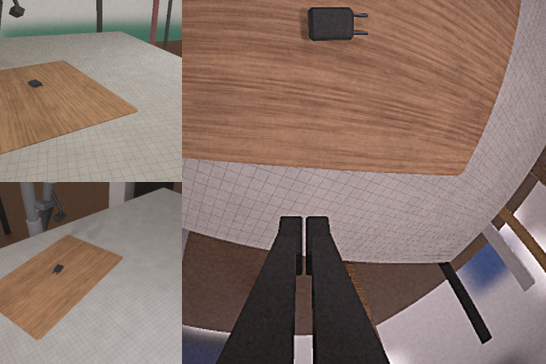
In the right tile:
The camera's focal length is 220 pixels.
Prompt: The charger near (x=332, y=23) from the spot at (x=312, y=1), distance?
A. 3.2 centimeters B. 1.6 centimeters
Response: A. 3.2 centimeters

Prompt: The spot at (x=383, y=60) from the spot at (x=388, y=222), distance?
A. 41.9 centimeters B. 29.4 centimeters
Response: B. 29.4 centimeters

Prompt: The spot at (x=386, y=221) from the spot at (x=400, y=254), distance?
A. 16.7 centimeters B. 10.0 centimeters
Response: A. 16.7 centimeters

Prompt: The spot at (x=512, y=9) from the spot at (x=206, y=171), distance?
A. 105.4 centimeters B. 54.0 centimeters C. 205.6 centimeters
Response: B. 54.0 centimeters

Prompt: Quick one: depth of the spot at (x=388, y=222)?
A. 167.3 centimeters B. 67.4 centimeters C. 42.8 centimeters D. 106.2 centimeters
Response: C. 42.8 centimeters

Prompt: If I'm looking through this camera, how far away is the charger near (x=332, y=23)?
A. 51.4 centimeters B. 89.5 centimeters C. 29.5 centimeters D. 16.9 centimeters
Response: D. 16.9 centimeters

